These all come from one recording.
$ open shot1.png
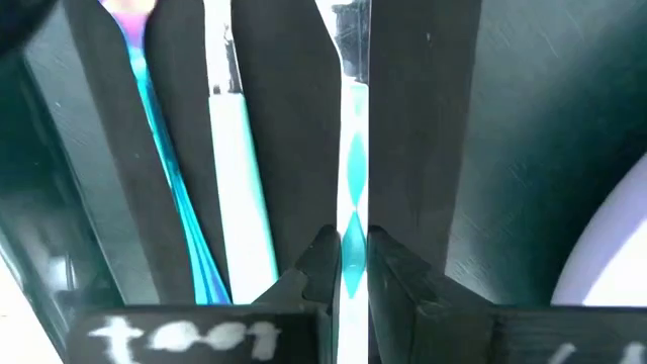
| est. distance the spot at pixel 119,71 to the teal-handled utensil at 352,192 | 8 cm |
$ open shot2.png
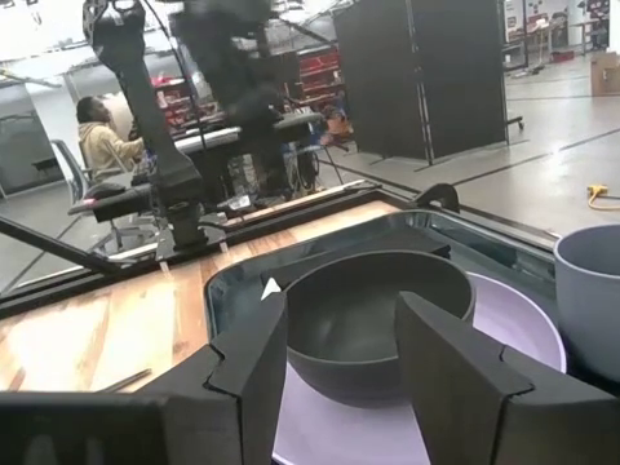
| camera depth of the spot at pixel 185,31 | 49 cm |
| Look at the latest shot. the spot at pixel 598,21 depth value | 444 cm |
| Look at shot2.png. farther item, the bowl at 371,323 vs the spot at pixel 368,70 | the spot at pixel 368,70 |
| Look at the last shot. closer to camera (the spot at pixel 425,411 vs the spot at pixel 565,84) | the spot at pixel 425,411 |
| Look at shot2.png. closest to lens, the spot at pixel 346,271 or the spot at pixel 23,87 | the spot at pixel 346,271 |
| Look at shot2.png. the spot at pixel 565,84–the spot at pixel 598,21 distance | 68 cm |
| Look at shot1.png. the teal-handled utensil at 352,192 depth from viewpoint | 11 cm |
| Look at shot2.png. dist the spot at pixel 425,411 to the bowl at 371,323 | 28 cm |
